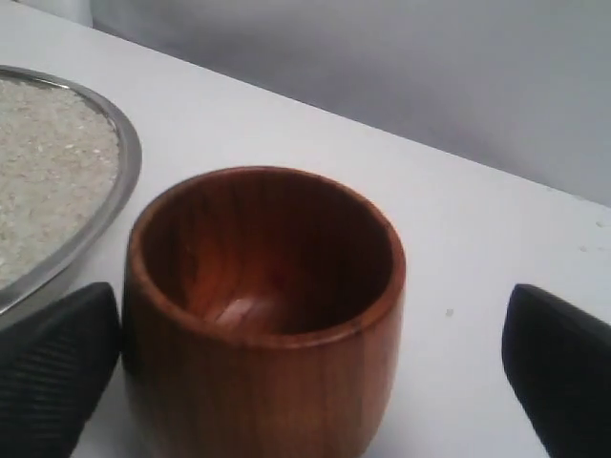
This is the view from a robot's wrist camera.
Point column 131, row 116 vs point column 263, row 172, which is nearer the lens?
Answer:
point column 263, row 172
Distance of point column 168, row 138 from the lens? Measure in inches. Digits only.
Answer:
12.3
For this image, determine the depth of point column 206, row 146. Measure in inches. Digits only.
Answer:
12.2
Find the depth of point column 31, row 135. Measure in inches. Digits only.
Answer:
9.2
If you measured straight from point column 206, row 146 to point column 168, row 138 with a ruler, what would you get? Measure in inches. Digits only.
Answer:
1.0
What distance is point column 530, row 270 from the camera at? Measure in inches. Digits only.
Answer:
9.8
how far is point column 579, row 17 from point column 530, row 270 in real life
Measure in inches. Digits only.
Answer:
6.4
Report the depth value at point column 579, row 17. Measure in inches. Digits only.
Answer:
11.4
